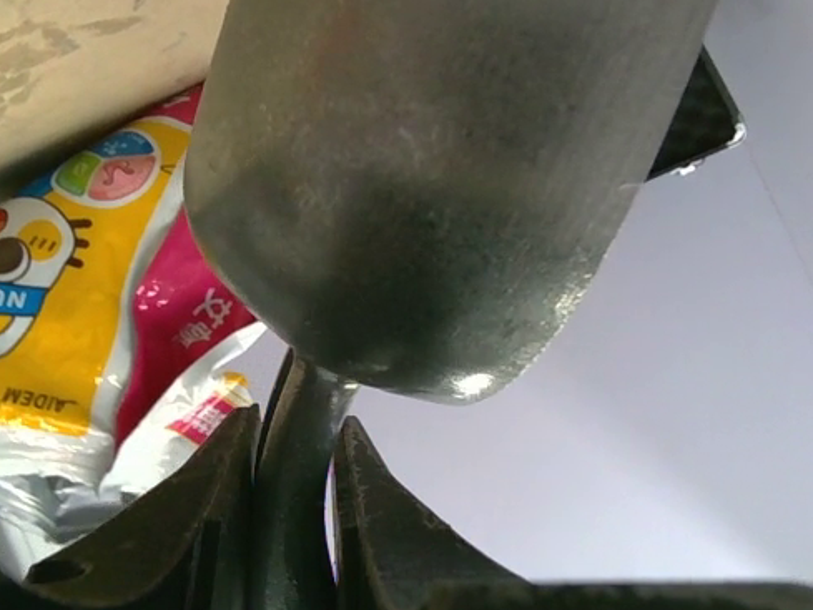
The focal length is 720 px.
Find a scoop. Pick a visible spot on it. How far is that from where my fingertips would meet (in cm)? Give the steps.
Where the fingertips would meet: pixel (296, 416), depth ~ 14.8 cm
Scoop: pixel (458, 47), depth ~ 8.2 cm
Ahead = object depth - fingertip depth = 8.2 - 14.8 = -6.6 cm
Right of the fingertips ~ 2.2 cm
Down from the fingertips ~ -5.3 cm
Distance = sqrt(ahead**2 + right**2 + down**2) = sqrt((-6.6)**2 + 2.2**2 + (-5.3)**2) = 8.7 cm
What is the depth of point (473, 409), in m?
0.90
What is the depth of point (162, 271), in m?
0.39
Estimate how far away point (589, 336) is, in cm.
85.9
